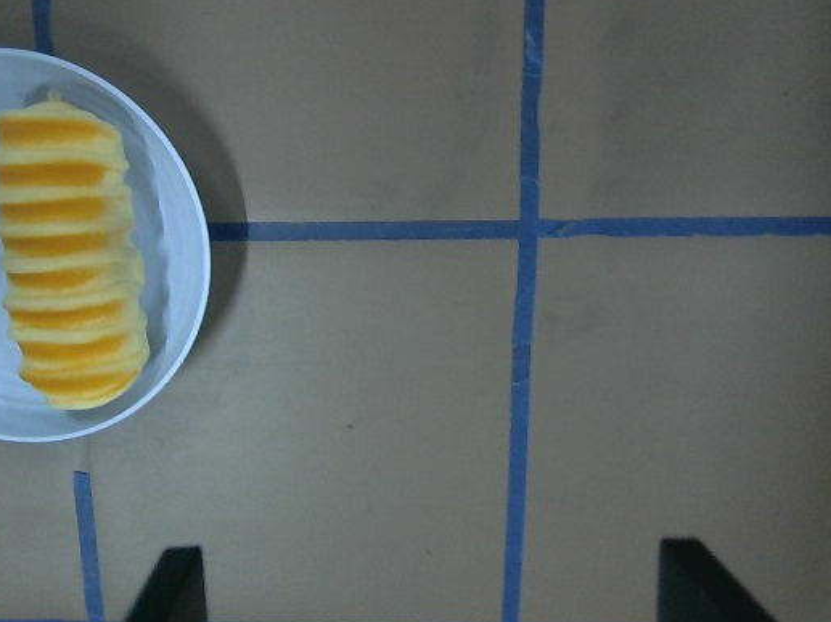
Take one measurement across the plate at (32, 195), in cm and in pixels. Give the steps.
Physical span ≈ 19.9 cm
Edges: (32, 52), (32, 441)
Span in the image = 441 - 52 = 389 px
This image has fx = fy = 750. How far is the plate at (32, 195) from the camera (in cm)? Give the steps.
Depth = focal length · physical span / span in the image = 750 · 19.9 / 389 = 38.4 cm
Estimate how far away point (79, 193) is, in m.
0.353
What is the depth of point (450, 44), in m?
0.371
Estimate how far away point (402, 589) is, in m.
0.436
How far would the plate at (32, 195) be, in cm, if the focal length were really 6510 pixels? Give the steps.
Depth = focal length · physical span / span in the image = 6510 · 19.9 / 389 = 333.0 cm
